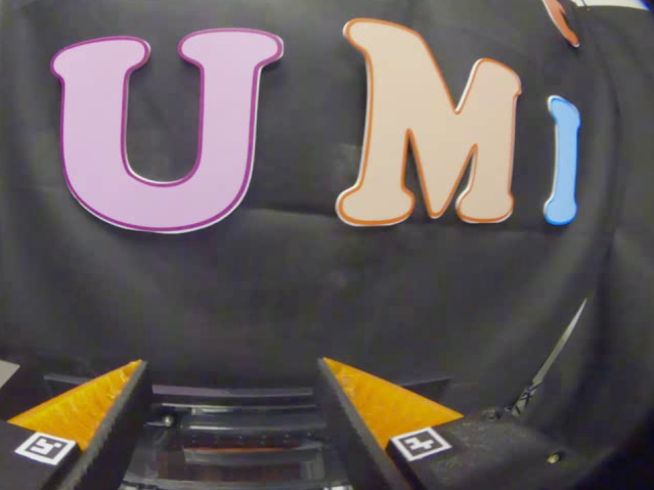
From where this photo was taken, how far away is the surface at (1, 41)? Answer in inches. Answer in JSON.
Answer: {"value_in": 8.7}
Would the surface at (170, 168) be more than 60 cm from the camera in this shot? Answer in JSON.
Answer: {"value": false}
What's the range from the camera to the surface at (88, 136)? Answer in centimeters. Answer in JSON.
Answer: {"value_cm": 32.3}
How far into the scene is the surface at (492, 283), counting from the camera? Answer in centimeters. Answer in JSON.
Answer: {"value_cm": 53.5}
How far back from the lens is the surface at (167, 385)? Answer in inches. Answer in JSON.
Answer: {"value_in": 18.1}
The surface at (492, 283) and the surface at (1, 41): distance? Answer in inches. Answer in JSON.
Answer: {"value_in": 36.6}
